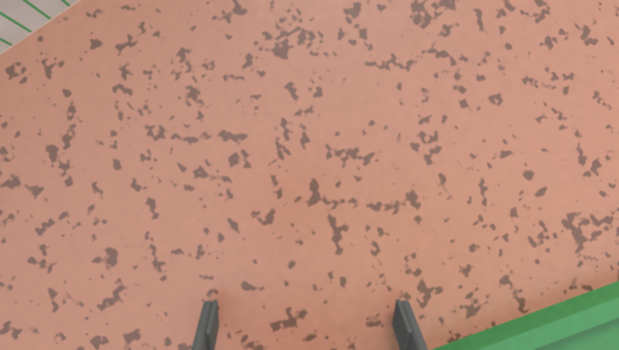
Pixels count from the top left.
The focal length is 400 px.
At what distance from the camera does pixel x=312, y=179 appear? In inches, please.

5.9

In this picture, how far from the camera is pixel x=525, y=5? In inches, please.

6.2

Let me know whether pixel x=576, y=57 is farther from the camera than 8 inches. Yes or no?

no

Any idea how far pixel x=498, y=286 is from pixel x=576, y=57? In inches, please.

3.7

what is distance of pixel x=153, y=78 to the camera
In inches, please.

5.9

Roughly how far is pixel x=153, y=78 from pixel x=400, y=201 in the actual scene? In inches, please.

4.0

